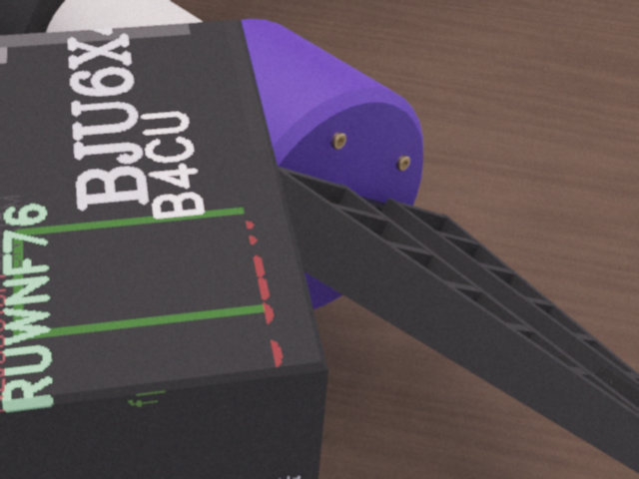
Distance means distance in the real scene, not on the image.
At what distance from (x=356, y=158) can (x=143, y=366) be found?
19.6 centimetres

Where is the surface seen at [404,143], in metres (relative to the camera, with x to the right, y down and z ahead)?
(0.026, -0.029, 0.332)

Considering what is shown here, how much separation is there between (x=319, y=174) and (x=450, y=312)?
0.068m

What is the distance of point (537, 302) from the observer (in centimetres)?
30.4

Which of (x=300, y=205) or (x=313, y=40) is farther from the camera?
(x=313, y=40)

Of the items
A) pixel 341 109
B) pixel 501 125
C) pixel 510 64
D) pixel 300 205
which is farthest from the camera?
pixel 510 64

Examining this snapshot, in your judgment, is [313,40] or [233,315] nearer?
[233,315]

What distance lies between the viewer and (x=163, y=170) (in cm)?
15.4

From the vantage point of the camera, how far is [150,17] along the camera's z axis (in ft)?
1.193

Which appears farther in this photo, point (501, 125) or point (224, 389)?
point (501, 125)

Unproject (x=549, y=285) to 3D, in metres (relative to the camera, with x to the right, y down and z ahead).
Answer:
(0.088, 0.018, 0.415)

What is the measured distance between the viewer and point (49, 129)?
0.159 metres

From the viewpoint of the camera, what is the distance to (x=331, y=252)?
0.277 metres

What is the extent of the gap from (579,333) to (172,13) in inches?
6.85

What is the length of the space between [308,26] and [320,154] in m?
0.232

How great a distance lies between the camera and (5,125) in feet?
0.522

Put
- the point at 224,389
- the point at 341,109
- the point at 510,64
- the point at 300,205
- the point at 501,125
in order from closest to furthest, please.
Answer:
the point at 224,389
the point at 300,205
the point at 341,109
the point at 501,125
the point at 510,64

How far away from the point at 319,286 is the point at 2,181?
0.195 metres

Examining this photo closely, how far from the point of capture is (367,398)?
0.374 meters

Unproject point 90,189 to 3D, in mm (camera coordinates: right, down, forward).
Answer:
(-32, -7, 151)

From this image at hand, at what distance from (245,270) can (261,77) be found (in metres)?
0.179

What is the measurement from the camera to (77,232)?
14.5cm

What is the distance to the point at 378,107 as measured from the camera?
31.4cm
